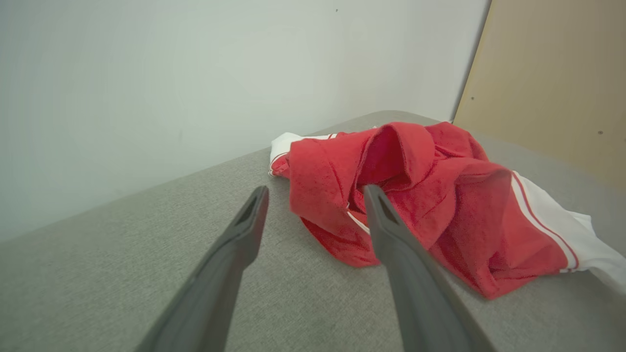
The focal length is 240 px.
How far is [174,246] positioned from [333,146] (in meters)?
0.154

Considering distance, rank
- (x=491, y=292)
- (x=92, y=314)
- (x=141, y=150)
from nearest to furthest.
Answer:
1. (x=92, y=314)
2. (x=491, y=292)
3. (x=141, y=150)

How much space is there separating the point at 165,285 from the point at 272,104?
0.445 metres

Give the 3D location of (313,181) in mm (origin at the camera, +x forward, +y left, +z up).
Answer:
(158, 0, 3)

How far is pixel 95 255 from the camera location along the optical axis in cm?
18.0

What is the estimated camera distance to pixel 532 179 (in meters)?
0.333

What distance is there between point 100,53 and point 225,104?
195 millimetres

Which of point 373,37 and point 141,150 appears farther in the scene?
point 373,37

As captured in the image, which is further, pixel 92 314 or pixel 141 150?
pixel 141 150

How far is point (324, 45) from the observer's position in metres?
0.548

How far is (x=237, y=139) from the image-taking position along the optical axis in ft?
1.665

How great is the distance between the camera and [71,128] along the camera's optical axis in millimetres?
322

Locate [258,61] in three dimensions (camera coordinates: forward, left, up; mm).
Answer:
(465, 110, 251)

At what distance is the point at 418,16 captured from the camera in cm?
71.3

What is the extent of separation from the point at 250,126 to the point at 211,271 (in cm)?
48.7

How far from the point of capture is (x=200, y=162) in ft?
1.554

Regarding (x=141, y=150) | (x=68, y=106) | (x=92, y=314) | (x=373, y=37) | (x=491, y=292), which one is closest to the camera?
(x=92, y=314)

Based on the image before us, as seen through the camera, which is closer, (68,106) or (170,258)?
(170,258)

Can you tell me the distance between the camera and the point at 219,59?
1.370 feet

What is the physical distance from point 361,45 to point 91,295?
2.323 feet

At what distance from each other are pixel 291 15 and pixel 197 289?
551mm

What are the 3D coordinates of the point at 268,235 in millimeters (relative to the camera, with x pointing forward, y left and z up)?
(208, 40, -44)

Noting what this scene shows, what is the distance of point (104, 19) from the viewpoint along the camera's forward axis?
0.298 m
